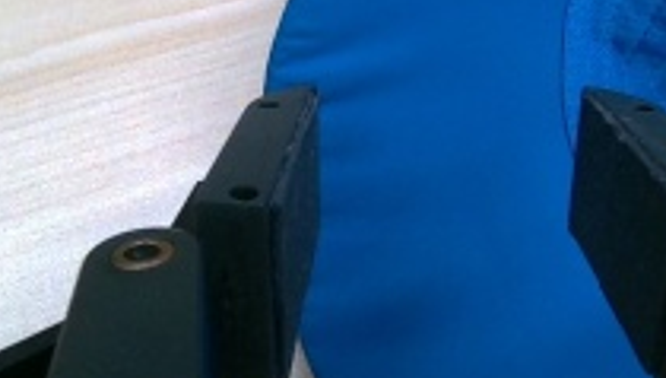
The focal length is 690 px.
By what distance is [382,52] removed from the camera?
0.157m

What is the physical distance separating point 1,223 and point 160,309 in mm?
92

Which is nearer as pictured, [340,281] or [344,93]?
[340,281]

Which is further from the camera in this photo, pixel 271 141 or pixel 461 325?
pixel 461 325

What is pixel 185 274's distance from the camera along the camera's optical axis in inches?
2.78

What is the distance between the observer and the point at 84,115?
0.156 metres

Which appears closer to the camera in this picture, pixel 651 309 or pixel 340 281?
pixel 651 309

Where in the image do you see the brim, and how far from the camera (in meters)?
(429, 160), 0.149 meters

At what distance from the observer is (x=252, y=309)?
80 millimetres

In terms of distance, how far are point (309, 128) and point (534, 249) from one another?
0.204 ft

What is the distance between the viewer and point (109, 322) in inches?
2.56

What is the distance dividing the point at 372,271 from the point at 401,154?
2.9 centimetres

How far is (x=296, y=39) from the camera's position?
157 mm

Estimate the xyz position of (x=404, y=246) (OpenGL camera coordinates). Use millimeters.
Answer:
(14, -11, -134)

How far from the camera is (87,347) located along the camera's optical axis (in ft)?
0.203

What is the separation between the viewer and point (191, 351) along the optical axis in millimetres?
61

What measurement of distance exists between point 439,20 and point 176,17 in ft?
0.209

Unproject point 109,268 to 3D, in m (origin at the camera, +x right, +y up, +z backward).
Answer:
(-0.022, -0.008, -0.073)
